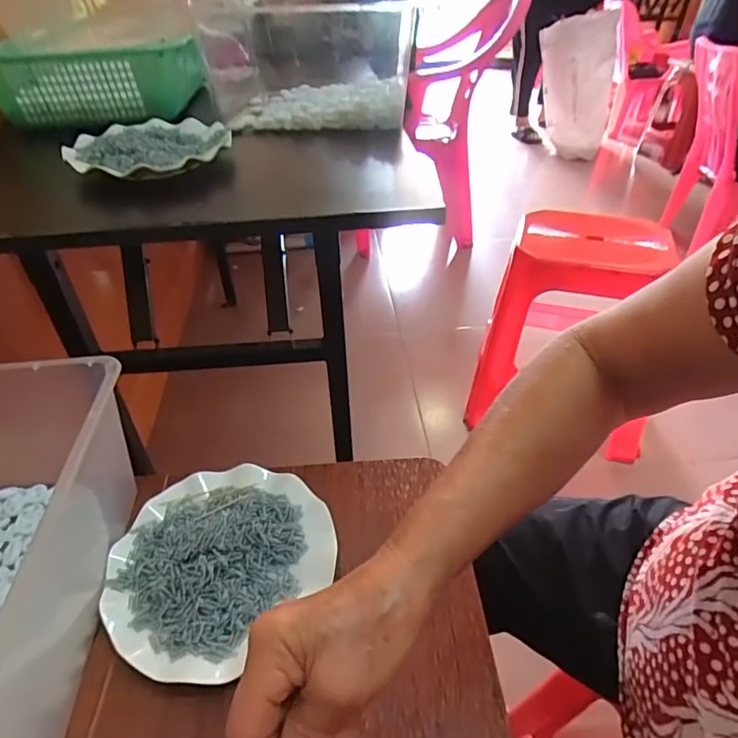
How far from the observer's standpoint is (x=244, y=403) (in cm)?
192.6

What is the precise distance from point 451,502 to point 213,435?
1.766 meters

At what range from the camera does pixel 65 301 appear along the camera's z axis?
0.671 metres

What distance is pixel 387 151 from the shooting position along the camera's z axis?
727mm

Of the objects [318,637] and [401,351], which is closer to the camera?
[318,637]

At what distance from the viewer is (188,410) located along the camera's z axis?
183.9cm

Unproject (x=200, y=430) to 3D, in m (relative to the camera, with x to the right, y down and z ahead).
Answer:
(-0.622, 0.227, 1.883)

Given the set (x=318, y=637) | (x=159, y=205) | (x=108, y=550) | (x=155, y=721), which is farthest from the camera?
(x=159, y=205)

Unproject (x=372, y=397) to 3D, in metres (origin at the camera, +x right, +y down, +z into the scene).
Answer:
(0.013, 0.104, 1.842)

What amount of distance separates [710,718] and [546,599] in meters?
0.219

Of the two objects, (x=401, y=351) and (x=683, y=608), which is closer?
(x=683, y=608)

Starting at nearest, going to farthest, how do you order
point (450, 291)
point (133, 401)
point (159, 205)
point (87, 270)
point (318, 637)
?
1. point (318, 637)
2. point (159, 205)
3. point (87, 270)
4. point (133, 401)
5. point (450, 291)

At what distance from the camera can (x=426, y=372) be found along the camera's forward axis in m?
1.823

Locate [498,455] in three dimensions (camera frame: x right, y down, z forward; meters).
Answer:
(0.075, 0.051, 0.297)

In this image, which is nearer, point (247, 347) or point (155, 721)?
point (155, 721)

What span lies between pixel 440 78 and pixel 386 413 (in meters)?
1.188

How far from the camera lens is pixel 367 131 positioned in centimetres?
71.2

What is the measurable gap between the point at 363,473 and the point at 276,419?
1555 mm

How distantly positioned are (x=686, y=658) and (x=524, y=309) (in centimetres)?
88.1

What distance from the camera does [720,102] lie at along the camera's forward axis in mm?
1735

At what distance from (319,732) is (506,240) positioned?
6.818 feet

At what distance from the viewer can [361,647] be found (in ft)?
0.757

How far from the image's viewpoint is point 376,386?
5.969 feet
